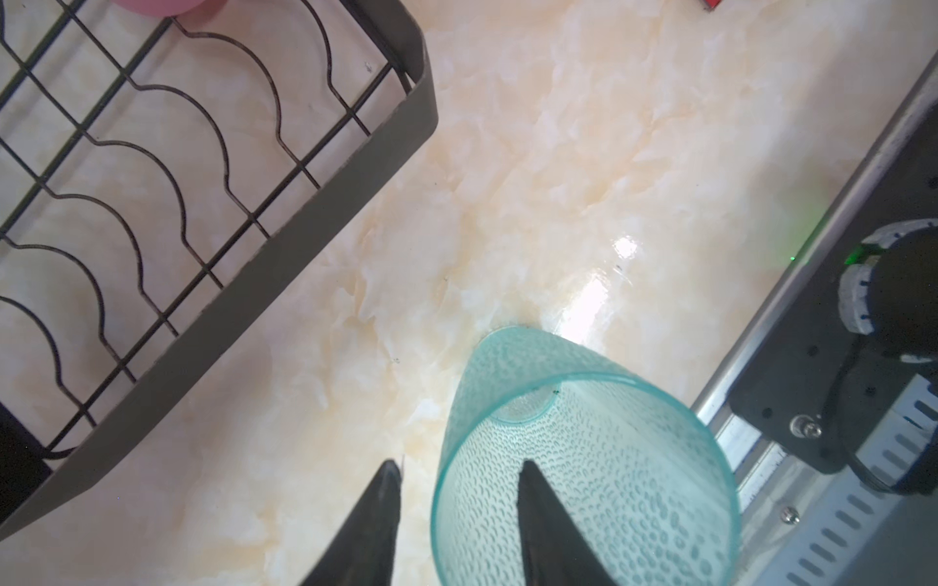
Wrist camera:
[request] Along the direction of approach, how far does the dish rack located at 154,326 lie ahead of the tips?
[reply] 8.9 cm
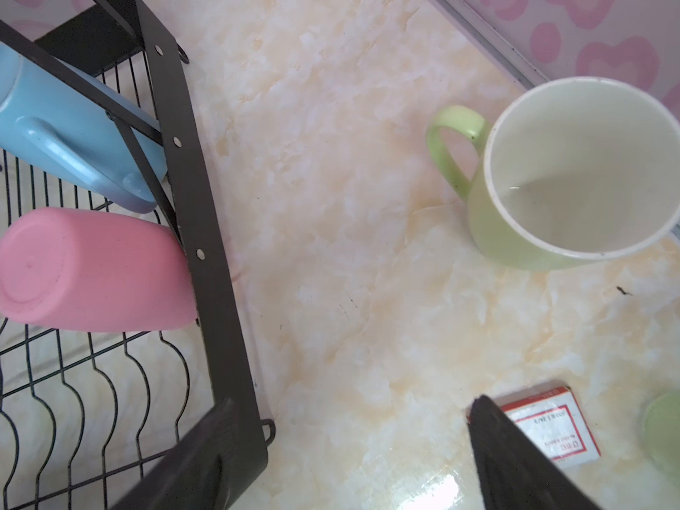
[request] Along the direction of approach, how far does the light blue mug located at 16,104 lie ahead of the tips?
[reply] 13.6 cm
